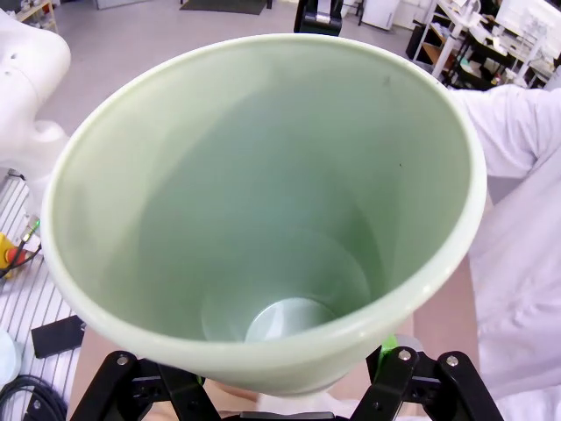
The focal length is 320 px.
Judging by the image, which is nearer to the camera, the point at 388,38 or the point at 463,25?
the point at 463,25

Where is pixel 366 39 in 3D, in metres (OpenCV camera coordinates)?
(0.875, -1.857, 2.819)

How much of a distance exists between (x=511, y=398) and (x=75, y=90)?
284.3 cm

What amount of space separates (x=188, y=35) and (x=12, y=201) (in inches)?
97.23

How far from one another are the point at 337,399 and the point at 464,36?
8.780 feet

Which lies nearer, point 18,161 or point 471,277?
point 18,161

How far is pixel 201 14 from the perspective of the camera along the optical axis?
2754 mm

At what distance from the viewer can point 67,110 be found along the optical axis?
71.88 inches

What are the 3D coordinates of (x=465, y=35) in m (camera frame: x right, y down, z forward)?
(1.447, -1.454, 1.907)

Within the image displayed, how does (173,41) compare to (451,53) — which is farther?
(173,41)

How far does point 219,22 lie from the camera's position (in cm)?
266.6

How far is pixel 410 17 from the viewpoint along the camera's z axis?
10.022ft

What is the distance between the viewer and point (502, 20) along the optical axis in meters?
1.661

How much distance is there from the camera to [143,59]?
86.66 inches

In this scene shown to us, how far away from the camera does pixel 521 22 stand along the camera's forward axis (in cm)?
158.7

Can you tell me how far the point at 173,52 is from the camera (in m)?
2.278

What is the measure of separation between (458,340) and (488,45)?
2.324m

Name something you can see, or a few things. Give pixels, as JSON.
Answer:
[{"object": "tumbler", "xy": [264, 201]}]
